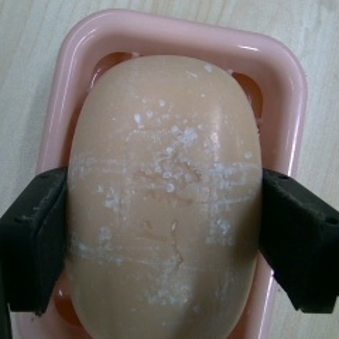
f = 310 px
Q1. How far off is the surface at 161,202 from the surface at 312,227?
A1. My estimate is 3.4 centimeters.

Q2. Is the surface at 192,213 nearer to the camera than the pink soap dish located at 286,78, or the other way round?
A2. That's the surface at 192,213.

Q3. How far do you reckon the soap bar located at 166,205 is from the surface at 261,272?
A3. My estimate is 4.3 centimeters.

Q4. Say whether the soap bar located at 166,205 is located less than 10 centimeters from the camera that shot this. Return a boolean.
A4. true

